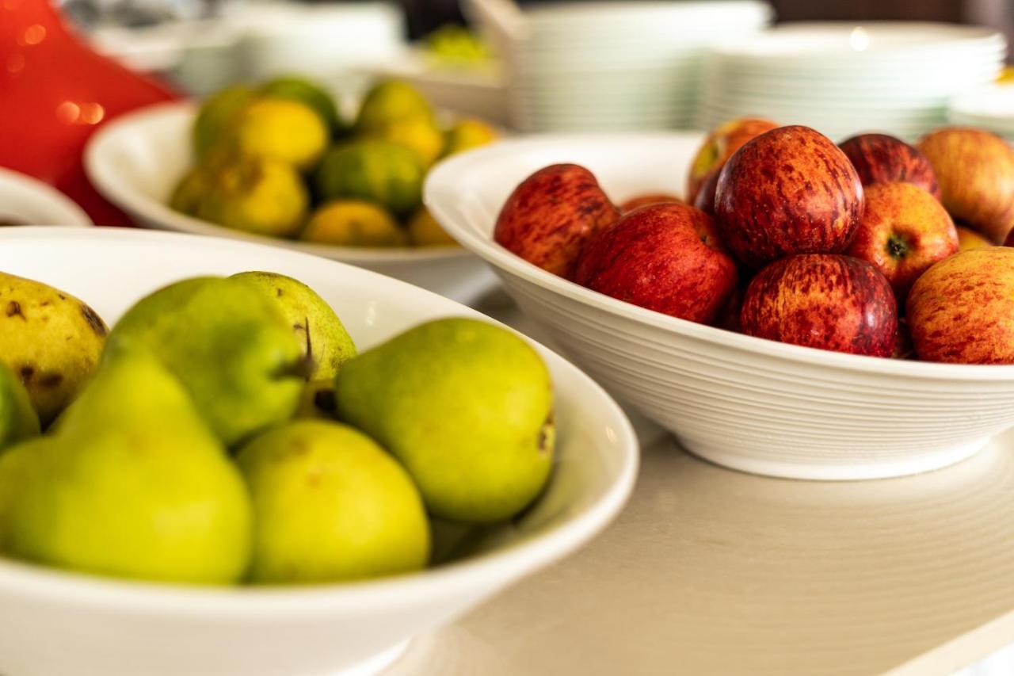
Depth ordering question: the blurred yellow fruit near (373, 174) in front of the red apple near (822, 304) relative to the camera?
No.
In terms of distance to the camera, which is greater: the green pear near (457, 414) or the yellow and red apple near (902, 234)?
yellow and red apple
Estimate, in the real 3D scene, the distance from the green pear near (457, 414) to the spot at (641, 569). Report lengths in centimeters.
13.6
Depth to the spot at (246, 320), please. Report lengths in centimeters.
57.4
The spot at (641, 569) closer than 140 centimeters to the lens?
Yes.
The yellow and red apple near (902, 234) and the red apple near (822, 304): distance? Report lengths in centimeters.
8.1
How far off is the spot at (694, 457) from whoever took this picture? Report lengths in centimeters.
74.6
